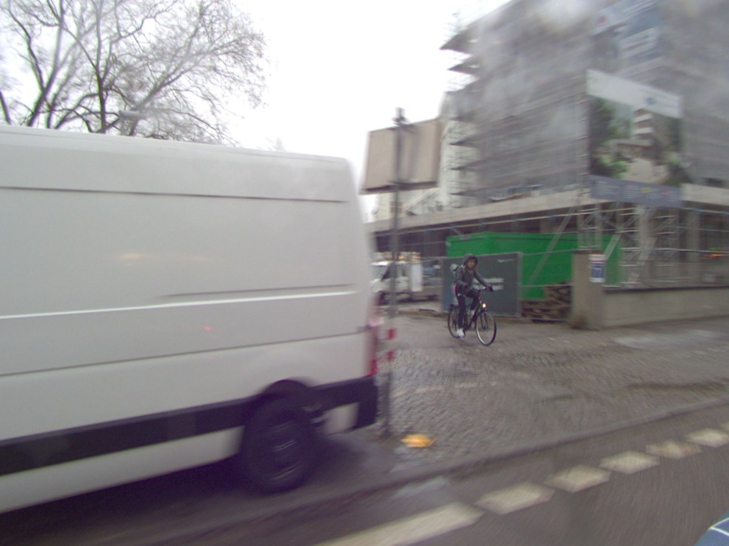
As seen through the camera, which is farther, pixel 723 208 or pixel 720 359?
pixel 723 208

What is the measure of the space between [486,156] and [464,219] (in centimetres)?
573

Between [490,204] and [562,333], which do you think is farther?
[490,204]

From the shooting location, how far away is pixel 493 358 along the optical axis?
9505 millimetres

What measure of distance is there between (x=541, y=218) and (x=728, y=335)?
88.6 ft

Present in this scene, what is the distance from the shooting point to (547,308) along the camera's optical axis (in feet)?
52.5

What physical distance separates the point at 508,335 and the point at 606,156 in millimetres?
6537

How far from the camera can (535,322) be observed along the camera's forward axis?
608 inches

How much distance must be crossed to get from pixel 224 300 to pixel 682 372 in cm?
817

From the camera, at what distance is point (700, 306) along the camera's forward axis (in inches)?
679

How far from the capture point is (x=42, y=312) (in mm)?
2770

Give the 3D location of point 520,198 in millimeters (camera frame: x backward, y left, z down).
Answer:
(-34522, -9651, -4523)

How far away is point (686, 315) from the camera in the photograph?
16.8 metres

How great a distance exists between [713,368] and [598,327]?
4767mm

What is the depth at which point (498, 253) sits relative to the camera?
55.1 ft

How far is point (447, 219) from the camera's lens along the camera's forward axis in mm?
39664

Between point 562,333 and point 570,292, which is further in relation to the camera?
point 570,292

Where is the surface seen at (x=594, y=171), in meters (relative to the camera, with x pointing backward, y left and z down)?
(-15.26, -6.21, -2.67)

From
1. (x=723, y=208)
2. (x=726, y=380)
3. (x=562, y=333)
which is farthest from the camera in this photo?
(x=723, y=208)

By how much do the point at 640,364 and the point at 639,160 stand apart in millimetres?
9052

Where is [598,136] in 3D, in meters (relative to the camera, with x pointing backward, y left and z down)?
(-15.30, -6.33, -3.62)

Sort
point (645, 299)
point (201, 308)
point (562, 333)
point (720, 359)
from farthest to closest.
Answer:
1. point (645, 299)
2. point (562, 333)
3. point (720, 359)
4. point (201, 308)

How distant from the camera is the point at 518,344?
11.1 m
